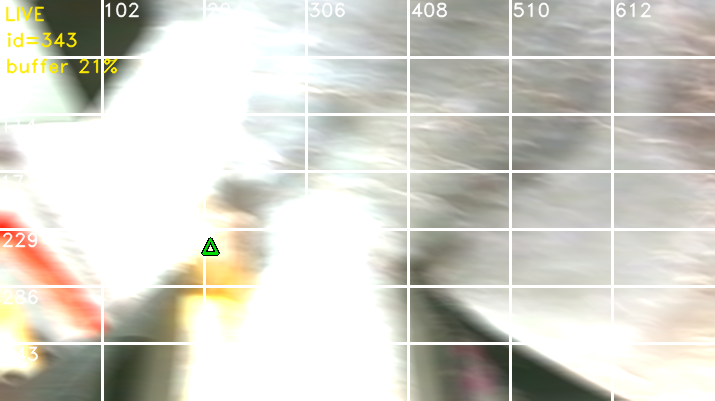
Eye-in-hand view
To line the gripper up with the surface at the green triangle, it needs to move 17 millimetres to the left.
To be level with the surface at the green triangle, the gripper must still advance 6 millimetres.
